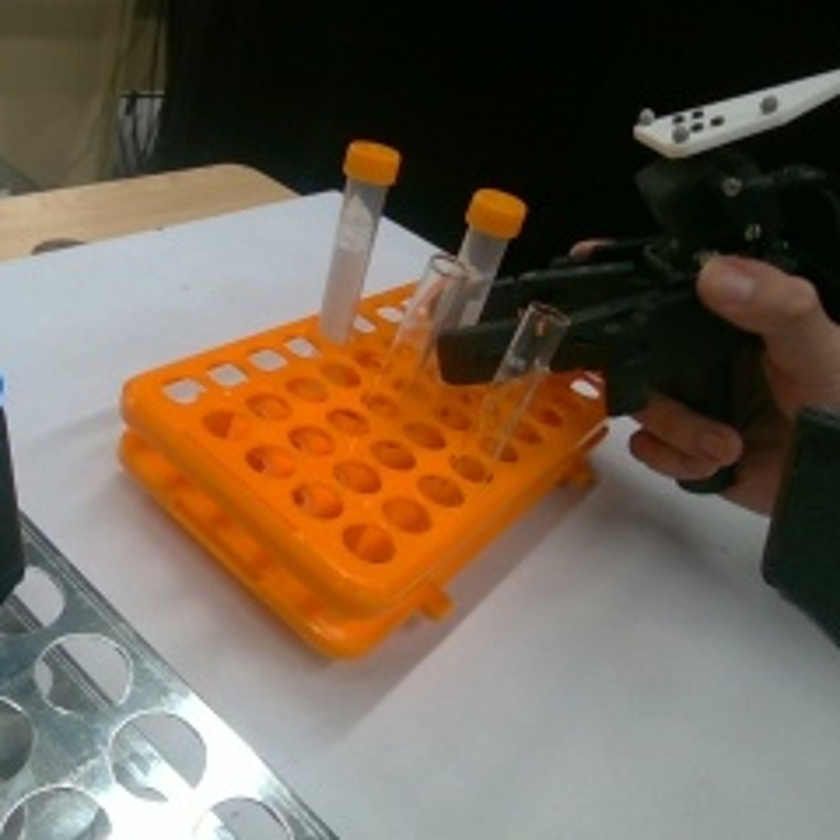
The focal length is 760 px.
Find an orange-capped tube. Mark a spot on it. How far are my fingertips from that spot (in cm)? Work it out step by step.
Where the fingertips would meet: pixel (378, 433), depth ≈ 11.2 cm
Orange-capped tube: pixel (369, 162), depth ≈ 29.7 cm
Ahead = object depth - fingertip depth = 29.7 - 11.2 = 18.5 cm
Right of the fingertips ≈ 1.3 cm
Down from the fingertips ≈ -10.3 cm
Distance = √(ahead² + right² + down²) = √(18.5² + 1.3² + (-10.3)²) = 21.2 cm
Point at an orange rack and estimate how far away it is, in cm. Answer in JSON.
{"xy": [320, 477], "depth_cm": 26.3}
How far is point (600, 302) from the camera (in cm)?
32.9
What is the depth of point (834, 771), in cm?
28.5
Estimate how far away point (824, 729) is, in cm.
30.0
